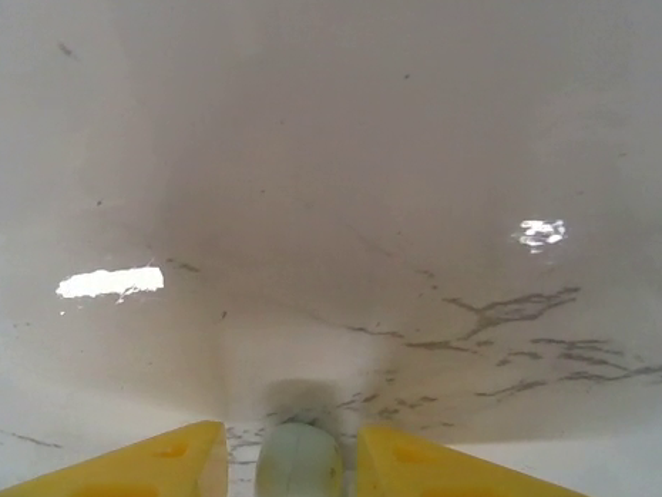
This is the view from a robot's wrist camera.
camera-to-earbud located at (299, 489) distance: 92 millimeters
depth reading for point (101, 248): 82 millimeters
point (312, 403) depth (from camera): 95 millimeters
point (508, 382) depth (from camera): 90 millimeters
